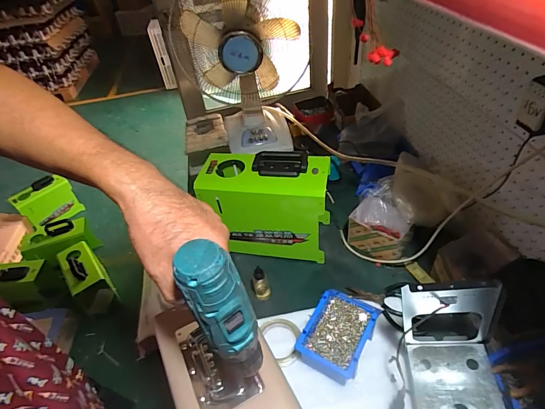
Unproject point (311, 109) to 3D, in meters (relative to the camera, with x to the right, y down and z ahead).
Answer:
(0.164, -0.396, 1.421)

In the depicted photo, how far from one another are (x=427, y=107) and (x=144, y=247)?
36.28 inches

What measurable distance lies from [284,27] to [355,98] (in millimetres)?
463

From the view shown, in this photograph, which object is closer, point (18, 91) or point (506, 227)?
point (18, 91)

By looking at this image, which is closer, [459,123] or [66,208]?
[459,123]

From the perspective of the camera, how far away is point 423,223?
32.36 inches

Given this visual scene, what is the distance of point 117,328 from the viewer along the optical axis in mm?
1581

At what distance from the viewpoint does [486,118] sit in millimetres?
751

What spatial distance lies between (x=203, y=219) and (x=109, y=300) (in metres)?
1.582

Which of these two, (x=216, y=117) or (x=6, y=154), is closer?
(x=6, y=154)

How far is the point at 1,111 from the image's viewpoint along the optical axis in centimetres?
29.9

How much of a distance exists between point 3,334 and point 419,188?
2.815 ft

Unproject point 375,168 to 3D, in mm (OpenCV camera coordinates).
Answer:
(310, -107, 1022)

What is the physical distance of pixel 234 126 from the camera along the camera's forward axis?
131.6 centimetres

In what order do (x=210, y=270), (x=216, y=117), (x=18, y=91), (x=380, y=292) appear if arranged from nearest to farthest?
(x=210, y=270), (x=18, y=91), (x=380, y=292), (x=216, y=117)

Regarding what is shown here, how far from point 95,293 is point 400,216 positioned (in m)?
1.501

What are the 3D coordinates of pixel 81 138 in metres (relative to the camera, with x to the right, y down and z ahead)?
(-0.173, -0.060, 0.307)

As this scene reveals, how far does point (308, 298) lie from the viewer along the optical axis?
840mm

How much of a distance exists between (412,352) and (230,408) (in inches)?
15.68

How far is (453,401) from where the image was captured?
0.573m

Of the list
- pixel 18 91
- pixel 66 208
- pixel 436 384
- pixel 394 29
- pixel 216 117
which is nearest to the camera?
pixel 18 91

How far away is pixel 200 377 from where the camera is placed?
1.442ft

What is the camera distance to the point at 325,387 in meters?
0.658
